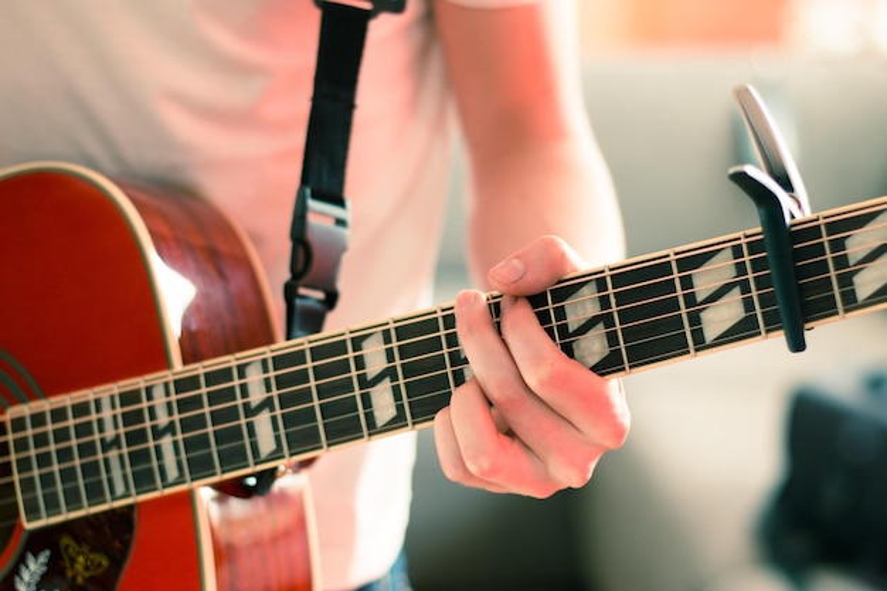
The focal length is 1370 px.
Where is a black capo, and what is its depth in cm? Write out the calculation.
Pixel: (774, 209)
Edges: (751, 87), (799, 350)
Size in the image = √((799 − 751)² + (350 − 87)²) = 267 px
Physical size ≈ 11.2 cm
Distance = focal length × physical size / size in the image = 1370 × 11.2 / 267 = 57.5 cm
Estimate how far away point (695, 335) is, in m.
0.603
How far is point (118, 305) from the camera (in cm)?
70.7
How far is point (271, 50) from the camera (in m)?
0.759
